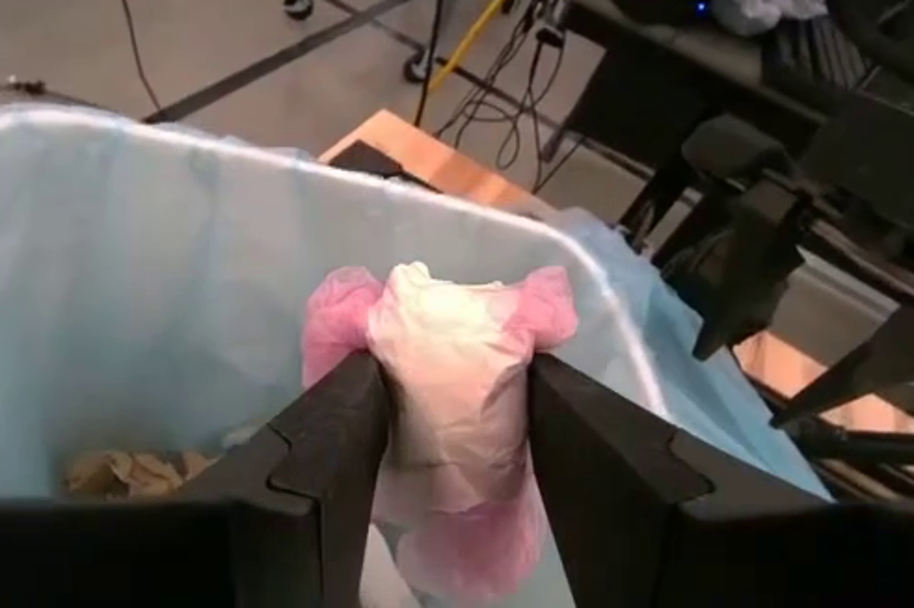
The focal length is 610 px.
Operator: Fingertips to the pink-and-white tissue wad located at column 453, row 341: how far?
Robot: 1.3 centimeters.
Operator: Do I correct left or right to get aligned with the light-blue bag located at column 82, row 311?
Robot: Left.
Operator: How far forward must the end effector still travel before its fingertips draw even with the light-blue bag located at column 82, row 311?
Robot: 12.9 centimeters.
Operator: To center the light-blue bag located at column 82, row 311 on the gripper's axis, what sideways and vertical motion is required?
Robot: Left: 14.2 centimeters and down: 4.1 centimeters.
